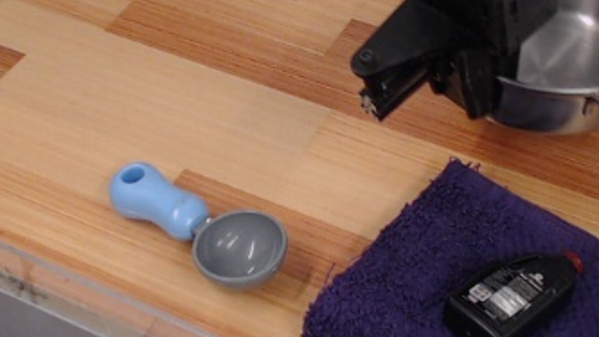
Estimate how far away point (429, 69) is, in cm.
40.3
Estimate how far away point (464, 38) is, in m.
0.379
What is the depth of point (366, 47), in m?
0.387
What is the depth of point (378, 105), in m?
0.396
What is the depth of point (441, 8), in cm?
38.9
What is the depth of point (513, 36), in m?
0.372
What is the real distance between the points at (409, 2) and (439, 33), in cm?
2.0
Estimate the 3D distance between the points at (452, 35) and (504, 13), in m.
0.026
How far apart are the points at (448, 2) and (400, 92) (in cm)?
3.8
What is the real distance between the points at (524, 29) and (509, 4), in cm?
1.8
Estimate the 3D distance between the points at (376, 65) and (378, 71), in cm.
0.2
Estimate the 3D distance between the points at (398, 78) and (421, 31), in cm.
2.2
